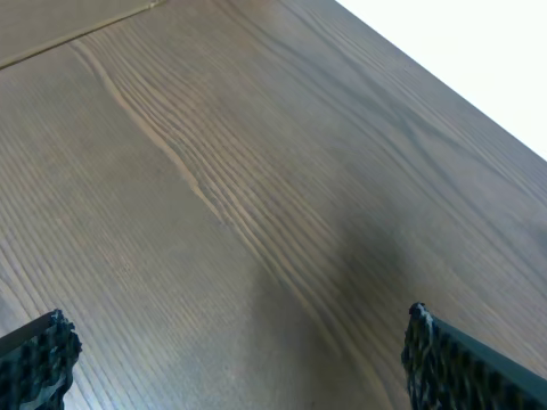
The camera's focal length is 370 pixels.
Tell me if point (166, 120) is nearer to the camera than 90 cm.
Yes
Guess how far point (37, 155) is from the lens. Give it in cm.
33.7
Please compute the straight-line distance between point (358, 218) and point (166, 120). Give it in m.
0.222
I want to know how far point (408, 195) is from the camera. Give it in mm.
401
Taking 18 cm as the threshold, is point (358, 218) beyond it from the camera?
Yes
